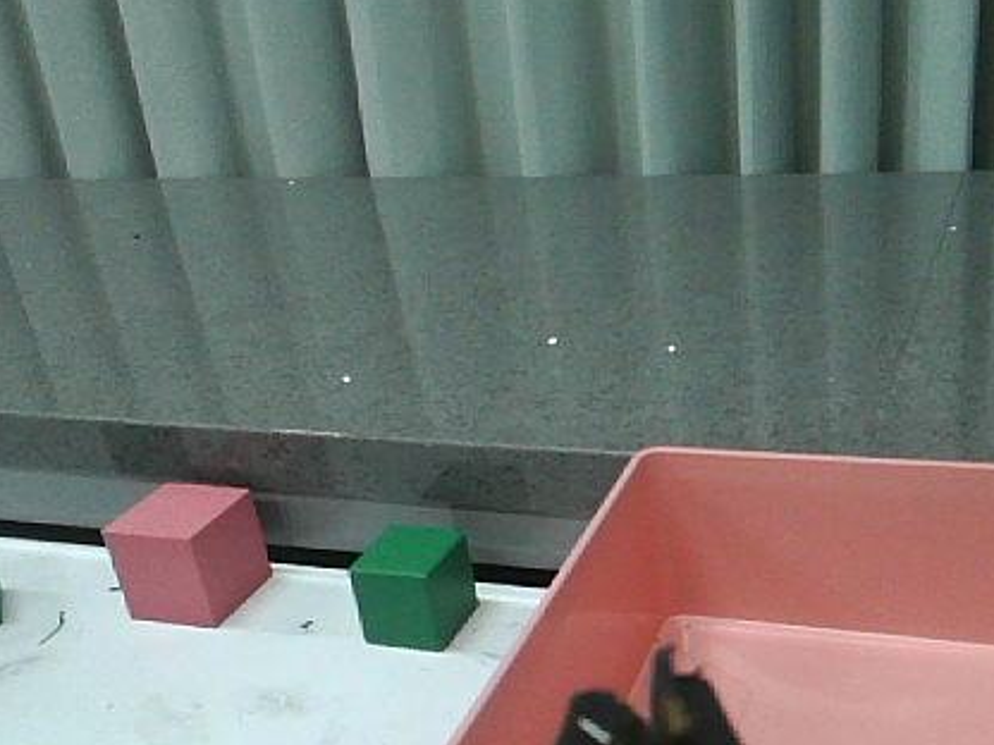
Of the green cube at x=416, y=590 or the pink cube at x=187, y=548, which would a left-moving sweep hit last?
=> the pink cube
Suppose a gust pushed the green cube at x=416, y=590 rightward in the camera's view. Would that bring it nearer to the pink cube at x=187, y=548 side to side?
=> no
